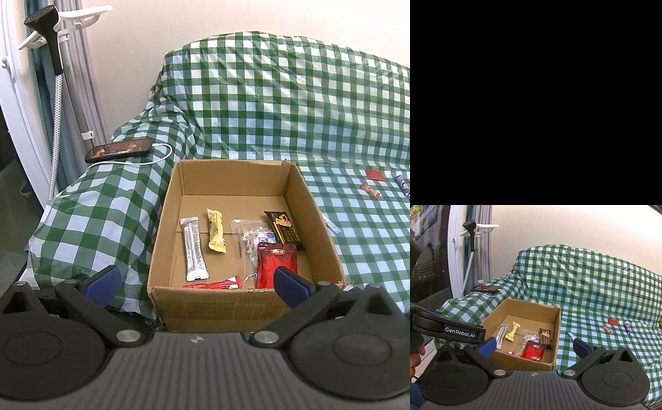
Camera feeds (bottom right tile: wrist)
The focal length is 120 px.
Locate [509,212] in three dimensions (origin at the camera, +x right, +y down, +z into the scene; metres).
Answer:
(-0.242, -0.928, 0.813)

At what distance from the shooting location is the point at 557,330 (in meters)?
0.430

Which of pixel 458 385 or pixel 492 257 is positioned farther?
pixel 492 257

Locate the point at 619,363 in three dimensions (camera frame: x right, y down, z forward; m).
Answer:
(0.053, 0.033, 0.055)

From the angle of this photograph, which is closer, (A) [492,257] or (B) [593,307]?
(B) [593,307]

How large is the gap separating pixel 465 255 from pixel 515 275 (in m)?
0.525

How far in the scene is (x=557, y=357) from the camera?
1.479 feet

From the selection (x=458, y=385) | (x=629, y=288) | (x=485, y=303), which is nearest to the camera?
(x=458, y=385)

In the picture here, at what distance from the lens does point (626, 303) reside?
2.202 ft

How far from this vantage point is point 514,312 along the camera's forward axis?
2.067ft

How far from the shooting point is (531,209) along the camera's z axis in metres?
0.753

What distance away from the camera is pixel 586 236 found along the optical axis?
74.0 centimetres

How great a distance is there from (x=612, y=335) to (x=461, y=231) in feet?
4.868

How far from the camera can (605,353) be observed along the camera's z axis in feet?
0.252

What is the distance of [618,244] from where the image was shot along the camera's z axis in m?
0.665

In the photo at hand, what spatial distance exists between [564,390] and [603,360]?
0.051 meters

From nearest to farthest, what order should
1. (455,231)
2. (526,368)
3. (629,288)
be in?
(526,368), (629,288), (455,231)

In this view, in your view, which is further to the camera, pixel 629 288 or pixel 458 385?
pixel 629 288

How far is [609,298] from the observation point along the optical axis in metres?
0.706

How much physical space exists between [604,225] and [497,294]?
964 mm

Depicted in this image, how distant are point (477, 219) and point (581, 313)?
118.6 cm

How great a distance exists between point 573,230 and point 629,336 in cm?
86.8

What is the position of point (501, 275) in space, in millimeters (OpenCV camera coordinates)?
(-351, -362, 1155)
